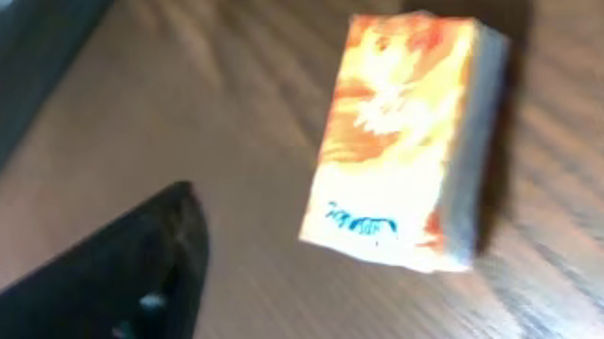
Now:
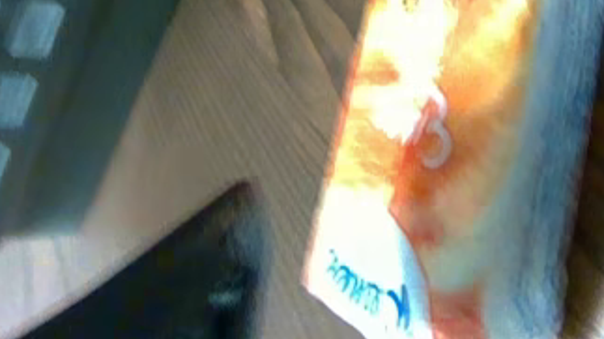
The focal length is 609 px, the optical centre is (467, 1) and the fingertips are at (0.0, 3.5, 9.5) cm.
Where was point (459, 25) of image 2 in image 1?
[421, 61]
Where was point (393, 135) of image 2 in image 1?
[373, 129]
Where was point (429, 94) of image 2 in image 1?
[398, 104]
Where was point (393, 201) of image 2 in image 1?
[381, 167]
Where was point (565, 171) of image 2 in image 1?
[480, 150]
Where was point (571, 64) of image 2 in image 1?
[488, 88]
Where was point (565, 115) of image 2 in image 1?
[483, 117]
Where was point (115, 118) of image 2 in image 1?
[12, 134]
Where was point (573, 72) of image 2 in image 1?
[488, 92]
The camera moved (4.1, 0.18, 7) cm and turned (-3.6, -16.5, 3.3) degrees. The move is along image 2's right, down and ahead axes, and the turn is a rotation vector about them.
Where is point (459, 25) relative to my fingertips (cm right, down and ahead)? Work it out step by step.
In image 1: (421, 61)
Lens distortion: small
Without the rotation = (421, 61) rotated by (3.6, 16.5, -3.3) degrees = (601, 21)
Shift in x = 601 - 459 = 142 px
Pixels from centre = 601 - 467 = 134 px
Depth = (focal length · move right - pixels from centre · move ahead) / shift = (609 · 4.1 - 134 · 7) / 142 = (2496.9 - 938) / 142 = 1558.9 / 142 = 11.0 cm
Right of the camera = (x - centre x) · depth / focal length = (459 - 467) · 11.0 / 609 = -0.1 cm
Down from the camera = (y - centre y) · depth / focal length = (25 - 1) · 11.0 / 609 = 0.4 cm
Offset = (right, down, depth) - fingertips = (-0.1, 0.4, 11.0) - (0.0, 3.5, 9.5) = (-0.1, -3.1, 1.5) cm
Between the fingers? no
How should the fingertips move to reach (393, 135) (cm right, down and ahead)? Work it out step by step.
In image 1: (373, 129)
Lens distortion: small
Without the rotation = (373, 129) rotated by (3.6, 16.5, -3.3) degrees = (556, 89)
Shift in x = 556 - 393 = 163 px
Pixels from centre = 556 - 467 = 89 px
Depth = (focal length · move right - pixels from centre · move ahead) / shift = (609 · 4.1 - 89 · 7) / 163 = (2496.9 - 623) / 163 = 1873.9 / 163 = 11.5 cm
Right of the camera = (x - centre x) · depth / focal length = (393 - 467) · 11.5 / 609 = -1.4 cm
Down from the camera = (y - centre y) · depth / focal length = (135 - 1) · 11.5 / 609 = 2.5 cm
Offset = (right, down, depth) - fingertips = (-1.4, 2.5, 11.5) - (0.0, 3.5, 9.5) = (-1.4, -1.0, 2.0) cm
Between the fingers? no
